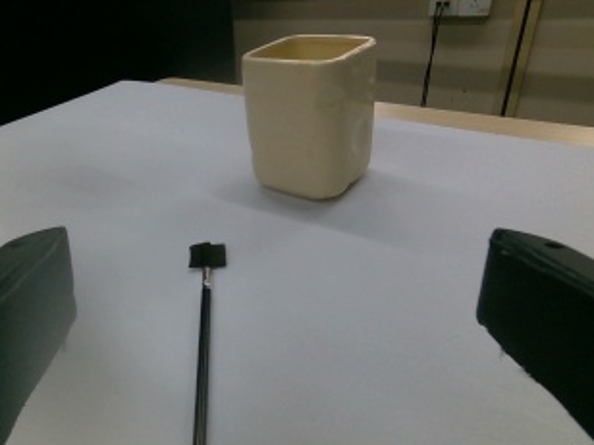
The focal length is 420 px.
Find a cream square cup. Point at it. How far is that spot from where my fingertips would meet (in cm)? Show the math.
Where the fingertips would meet: at (269, 236), depth: about 11.2 cm
Cream square cup: at (309, 74), depth: about 27.6 cm
Ahead = object depth - fingertip depth = 27.6 - 11.2 = 16.4 cm
Right of the fingertips: about 4.0 cm
Down from the fingertips: about -9.8 cm
Distance = sqrt(ahead^2 + right^2 + down^2) = sqrt(16.4^2 + 4.0^2 + (-9.8)^2) = 19.5 cm
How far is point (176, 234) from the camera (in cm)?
32.1
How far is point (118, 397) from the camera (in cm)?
20.6
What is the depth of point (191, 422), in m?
0.191
